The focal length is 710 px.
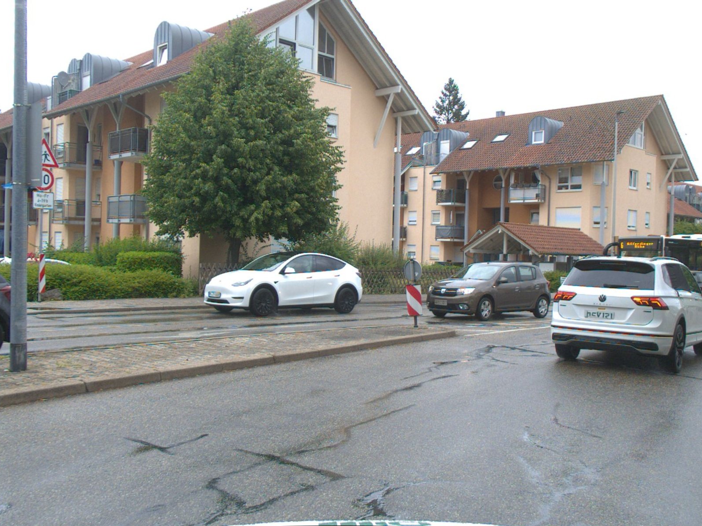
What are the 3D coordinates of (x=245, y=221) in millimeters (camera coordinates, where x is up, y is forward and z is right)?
(1310, 23443, -3490)

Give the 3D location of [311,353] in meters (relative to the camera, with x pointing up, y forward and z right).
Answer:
(-1.27, 10.46, -0.58)

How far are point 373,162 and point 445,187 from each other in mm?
23187

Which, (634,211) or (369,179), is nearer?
(369,179)

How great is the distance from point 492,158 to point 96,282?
132 feet

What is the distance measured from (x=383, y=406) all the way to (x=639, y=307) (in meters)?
4.72

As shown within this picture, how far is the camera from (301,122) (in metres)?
25.3

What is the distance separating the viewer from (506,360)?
36.6 ft

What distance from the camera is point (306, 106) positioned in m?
26.1

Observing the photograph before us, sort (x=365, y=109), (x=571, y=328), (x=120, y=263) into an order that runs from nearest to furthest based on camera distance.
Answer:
(x=571, y=328) < (x=120, y=263) < (x=365, y=109)

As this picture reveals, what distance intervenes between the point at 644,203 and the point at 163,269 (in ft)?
134

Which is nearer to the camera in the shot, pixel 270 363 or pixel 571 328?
pixel 270 363

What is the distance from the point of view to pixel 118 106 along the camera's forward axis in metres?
33.5

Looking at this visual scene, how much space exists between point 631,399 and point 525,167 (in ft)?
146

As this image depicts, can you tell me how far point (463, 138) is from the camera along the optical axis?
6010 centimetres

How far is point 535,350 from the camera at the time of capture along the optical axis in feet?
41.4

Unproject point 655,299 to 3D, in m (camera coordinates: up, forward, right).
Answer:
(-0.48, 9.99, 4.26)

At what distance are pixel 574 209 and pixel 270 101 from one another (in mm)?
31994

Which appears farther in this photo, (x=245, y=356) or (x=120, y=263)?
(x=120, y=263)

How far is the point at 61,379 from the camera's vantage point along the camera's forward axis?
7.26 meters

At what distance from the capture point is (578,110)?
56013 mm

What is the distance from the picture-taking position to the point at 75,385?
7266 mm

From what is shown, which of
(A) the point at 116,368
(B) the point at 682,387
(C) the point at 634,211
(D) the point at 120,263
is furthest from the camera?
(C) the point at 634,211
